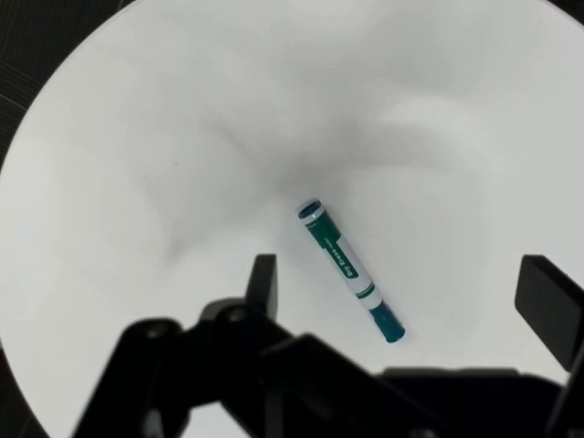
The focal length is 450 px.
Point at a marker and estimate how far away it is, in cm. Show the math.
Pixel: (350, 269)
Endpoints: (305, 203), (401, 338)
Size in pixels = sqrt((401 - 305)^2 + (338 - 203)^2) = 166 px
True size: about 14.4 cm
Distance = focal length * true size / size in pixels = 450 * 14.4 / 166 = 39.0 cm
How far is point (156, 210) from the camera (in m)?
0.360
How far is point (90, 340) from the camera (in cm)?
40.6
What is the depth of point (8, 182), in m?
0.358
